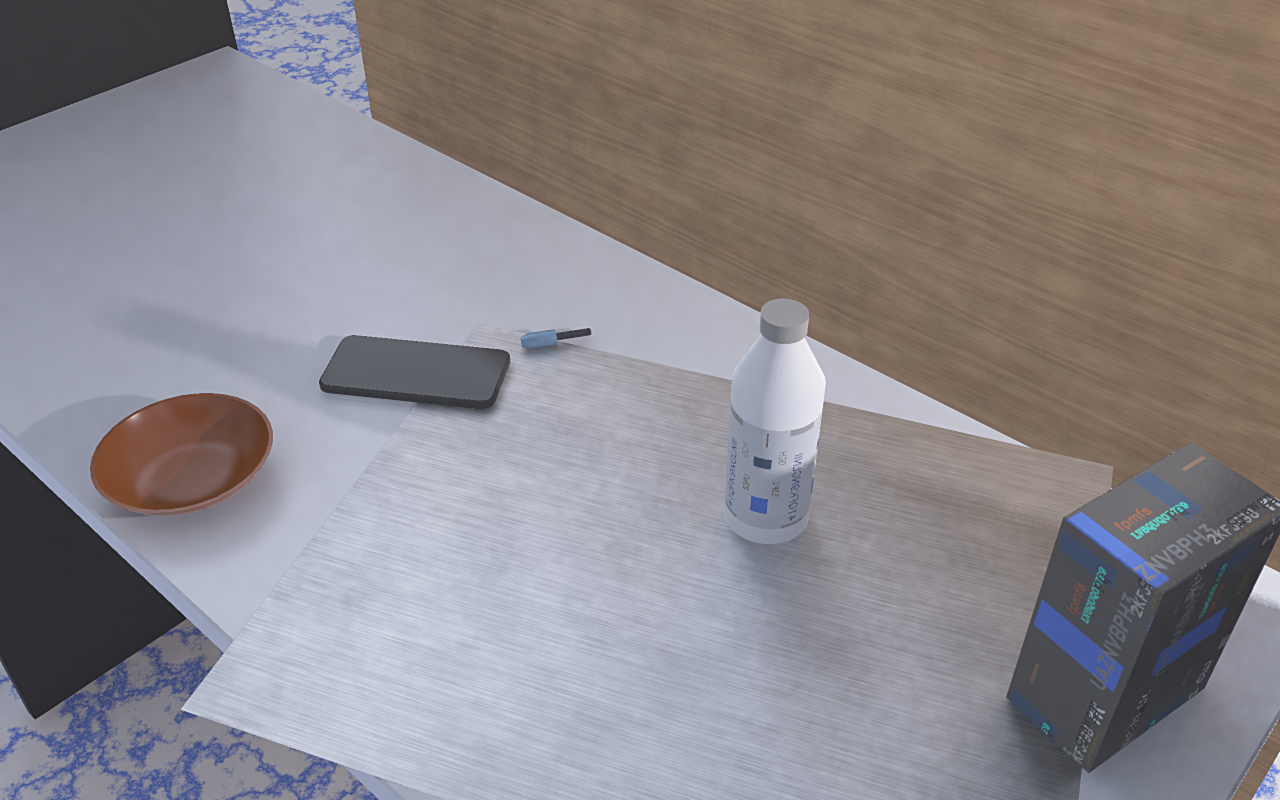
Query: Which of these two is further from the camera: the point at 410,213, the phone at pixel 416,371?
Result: the point at 410,213
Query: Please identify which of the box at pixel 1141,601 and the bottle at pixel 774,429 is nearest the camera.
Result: the box
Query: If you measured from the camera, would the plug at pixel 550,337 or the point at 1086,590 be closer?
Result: the point at 1086,590
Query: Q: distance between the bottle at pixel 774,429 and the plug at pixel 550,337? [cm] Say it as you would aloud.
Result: twenty-nine centimetres
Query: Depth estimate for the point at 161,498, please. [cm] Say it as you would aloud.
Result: eighty-eight centimetres
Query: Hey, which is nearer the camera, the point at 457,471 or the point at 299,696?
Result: the point at 299,696
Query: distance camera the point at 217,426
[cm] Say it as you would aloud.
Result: ninety-three centimetres
